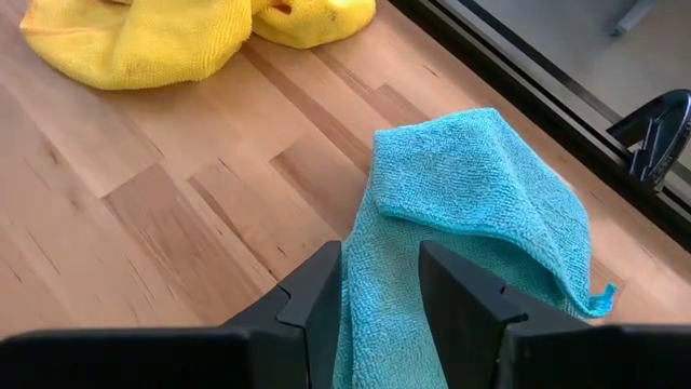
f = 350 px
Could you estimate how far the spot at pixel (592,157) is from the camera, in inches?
10.7 inches.

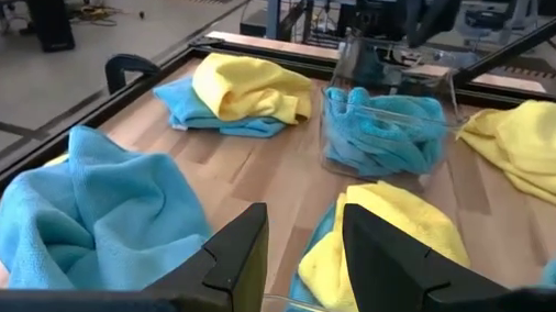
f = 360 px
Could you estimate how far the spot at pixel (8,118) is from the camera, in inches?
83.8 inches.

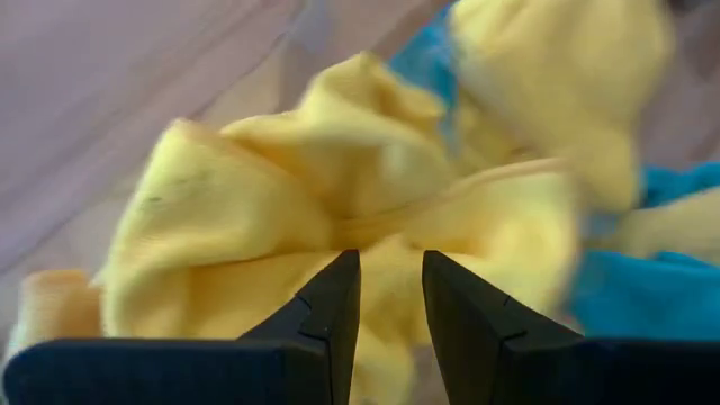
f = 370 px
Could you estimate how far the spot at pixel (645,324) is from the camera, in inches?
9.4 inches.

